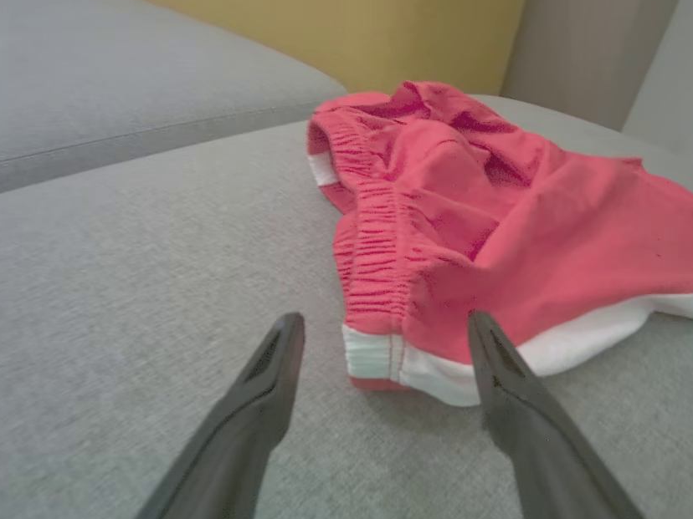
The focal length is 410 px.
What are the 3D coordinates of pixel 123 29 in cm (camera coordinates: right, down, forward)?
(-36.8, -38.1, 72.9)

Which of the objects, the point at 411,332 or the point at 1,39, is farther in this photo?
the point at 1,39

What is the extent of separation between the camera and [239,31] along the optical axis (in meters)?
0.930

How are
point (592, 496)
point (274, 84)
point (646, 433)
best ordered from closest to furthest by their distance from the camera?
point (592, 496) → point (646, 433) → point (274, 84)

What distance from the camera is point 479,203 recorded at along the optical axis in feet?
0.617

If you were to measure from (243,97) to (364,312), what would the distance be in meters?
0.501

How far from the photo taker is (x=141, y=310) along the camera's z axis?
6.87 inches

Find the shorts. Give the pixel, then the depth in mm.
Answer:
(516, 233), 160 mm

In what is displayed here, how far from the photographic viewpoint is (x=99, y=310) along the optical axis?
6.86 inches

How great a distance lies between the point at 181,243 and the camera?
0.214 metres

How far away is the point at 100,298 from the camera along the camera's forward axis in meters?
0.180

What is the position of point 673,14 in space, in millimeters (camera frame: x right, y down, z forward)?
(642, -487, 763)

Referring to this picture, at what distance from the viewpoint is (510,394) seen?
76 mm

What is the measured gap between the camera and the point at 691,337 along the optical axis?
19.1 centimetres

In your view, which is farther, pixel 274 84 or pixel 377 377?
pixel 274 84

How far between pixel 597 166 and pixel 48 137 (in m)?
0.494

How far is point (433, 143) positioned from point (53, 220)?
209 millimetres

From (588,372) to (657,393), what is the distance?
32mm
